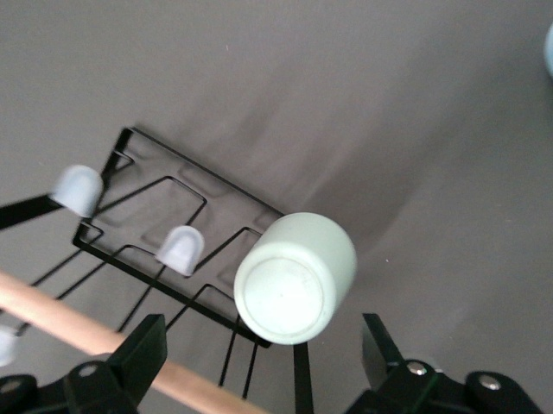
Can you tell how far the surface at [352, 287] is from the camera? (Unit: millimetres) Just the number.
350
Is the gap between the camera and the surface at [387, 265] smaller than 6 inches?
no
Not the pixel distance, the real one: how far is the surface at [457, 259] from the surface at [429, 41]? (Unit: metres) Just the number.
0.214
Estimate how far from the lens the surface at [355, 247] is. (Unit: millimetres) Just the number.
340
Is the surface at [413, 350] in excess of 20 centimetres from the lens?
yes
